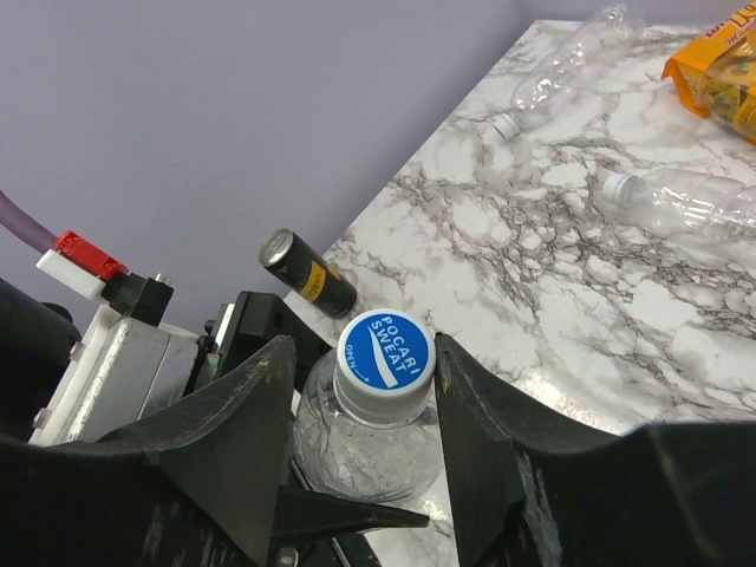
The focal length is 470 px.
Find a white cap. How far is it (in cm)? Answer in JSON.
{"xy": [384, 351], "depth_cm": 13.3}
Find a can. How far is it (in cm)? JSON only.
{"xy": [287, 256], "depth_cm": 54.8}
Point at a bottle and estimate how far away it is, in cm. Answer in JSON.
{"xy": [605, 38], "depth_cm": 59.3}
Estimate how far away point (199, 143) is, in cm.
61.0
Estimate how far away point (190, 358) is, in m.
0.140
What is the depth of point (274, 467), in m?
0.119
